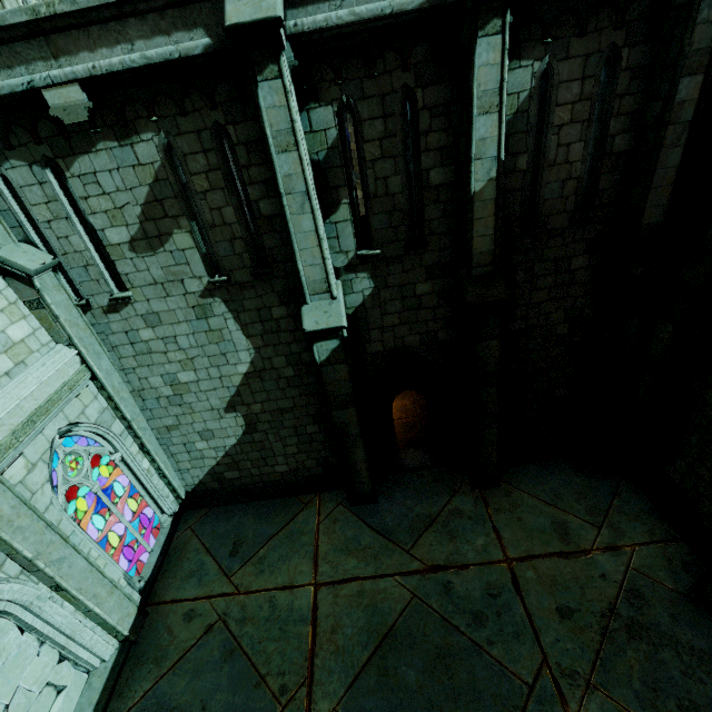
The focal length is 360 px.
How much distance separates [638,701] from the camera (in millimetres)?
5715

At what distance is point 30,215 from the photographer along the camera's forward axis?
6648 millimetres

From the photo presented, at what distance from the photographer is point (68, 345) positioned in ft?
23.9

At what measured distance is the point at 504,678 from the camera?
244 inches

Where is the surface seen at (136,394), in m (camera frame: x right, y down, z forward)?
(-5.29, 0.92, 8.57)

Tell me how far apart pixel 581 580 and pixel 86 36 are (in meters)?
12.6

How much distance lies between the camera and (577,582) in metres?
7.20

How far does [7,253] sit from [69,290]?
115 centimetres

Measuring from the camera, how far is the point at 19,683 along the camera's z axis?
5910 mm

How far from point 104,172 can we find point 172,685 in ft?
31.4

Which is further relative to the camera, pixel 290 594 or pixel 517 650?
pixel 290 594

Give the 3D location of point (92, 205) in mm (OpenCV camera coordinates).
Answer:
(-4758, -2726, 6438)

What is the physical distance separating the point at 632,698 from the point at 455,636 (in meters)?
2.77

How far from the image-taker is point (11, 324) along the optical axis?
6.46m

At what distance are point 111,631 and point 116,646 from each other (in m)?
0.45

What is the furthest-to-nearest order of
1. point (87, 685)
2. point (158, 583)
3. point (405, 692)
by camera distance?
point (158, 583)
point (87, 685)
point (405, 692)

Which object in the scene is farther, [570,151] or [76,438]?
[76,438]

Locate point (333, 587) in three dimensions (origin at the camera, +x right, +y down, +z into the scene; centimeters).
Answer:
(-50, 512, 785)

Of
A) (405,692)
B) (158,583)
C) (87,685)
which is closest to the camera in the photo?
(405,692)

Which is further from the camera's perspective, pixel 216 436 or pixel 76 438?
pixel 216 436

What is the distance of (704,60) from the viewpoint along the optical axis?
17.4 feet

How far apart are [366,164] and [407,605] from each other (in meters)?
8.63

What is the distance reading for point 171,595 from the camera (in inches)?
325
